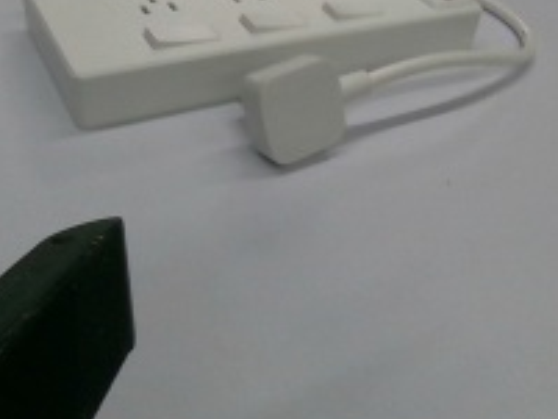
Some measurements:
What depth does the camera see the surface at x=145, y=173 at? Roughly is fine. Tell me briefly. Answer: It's about 23 centimeters away.
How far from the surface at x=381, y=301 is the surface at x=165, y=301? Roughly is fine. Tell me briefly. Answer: I get 7 centimeters.
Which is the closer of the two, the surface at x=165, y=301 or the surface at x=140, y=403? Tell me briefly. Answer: The surface at x=140, y=403 is the nearer one.
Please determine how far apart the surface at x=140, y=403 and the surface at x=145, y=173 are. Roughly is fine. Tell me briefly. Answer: They're about 10 centimeters apart.
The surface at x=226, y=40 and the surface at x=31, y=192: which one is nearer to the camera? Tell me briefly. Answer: That would be the surface at x=31, y=192.
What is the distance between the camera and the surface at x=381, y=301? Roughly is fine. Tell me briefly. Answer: The camera is 20 centimeters from the surface at x=381, y=301.
